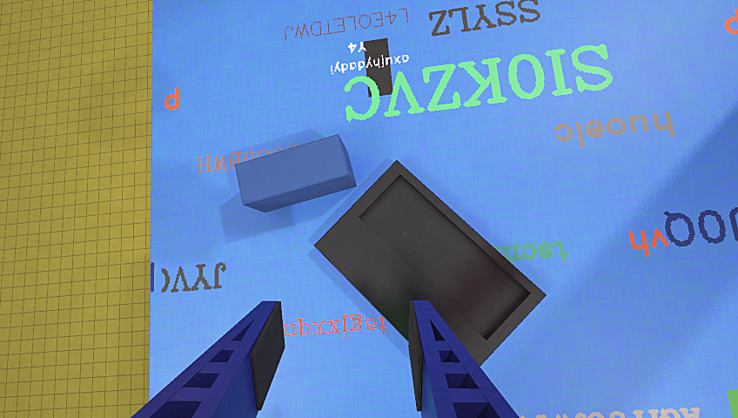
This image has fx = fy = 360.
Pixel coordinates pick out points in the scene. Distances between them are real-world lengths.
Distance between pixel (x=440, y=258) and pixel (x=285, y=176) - 10.0 centimetres
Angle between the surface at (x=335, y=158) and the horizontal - 0°
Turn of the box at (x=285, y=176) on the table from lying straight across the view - 15°
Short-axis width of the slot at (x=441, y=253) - 3.5 centimetres
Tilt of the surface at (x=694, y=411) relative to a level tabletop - 0°
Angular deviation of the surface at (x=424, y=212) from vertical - 90°
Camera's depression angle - 80°
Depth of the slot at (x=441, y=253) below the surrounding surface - 0.7 centimetres
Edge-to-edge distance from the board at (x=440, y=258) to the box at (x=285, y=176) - 0.8 centimetres
